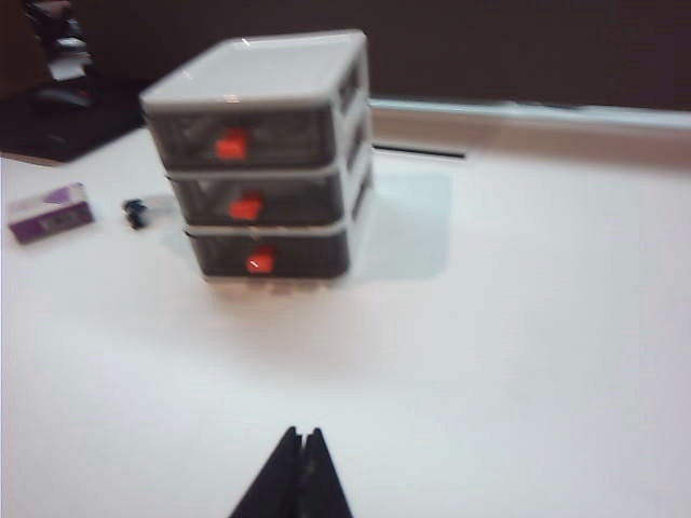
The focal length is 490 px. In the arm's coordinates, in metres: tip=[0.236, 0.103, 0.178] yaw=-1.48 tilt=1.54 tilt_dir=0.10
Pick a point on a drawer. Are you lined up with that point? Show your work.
Drawer: at (260, 162)
Where the gripper would land if lowered straight down: below the image
Offset right in the image ≈ -0.064 m
Offset up in the image ≈ 0.257 m
Image right, in the arm's axes = (cos(yaw), sin(yaw)) = (cos(-1.48), sin(-1.48)) = (0.091, -0.996)
Image up, in the arm's axes = (-sin(yaw), cos(yaw)) = (0.996, 0.091)
Move = offset right × image right + offset up × image up = -0.064 × (0.091, -0.996) + 0.257 × (0.996, 0.091) = (0.250, 0.087) m
New position = tip + move = (0.236, 0.103) + (0.250, 0.087) = (0.486, 0.190) m
Distance to move = √(0.250² + 0.087²) = 0.265 m
Lined up (within 0.02 m)? 0.265 ≥ 0.02, so no
